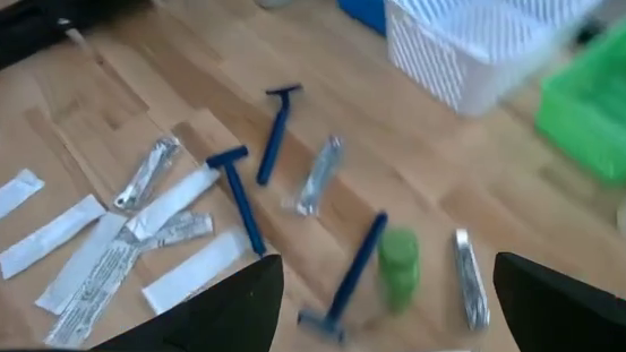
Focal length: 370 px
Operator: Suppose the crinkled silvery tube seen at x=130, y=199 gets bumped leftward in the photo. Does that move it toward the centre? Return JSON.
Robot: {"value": "no"}
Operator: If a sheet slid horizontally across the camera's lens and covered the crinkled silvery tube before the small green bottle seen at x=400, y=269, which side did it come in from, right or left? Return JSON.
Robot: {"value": "left"}
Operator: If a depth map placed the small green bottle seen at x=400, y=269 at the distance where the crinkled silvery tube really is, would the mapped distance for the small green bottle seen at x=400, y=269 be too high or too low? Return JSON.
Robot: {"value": "too high"}
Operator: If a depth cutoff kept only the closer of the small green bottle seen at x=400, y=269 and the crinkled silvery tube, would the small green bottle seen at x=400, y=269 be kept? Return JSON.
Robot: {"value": "yes"}
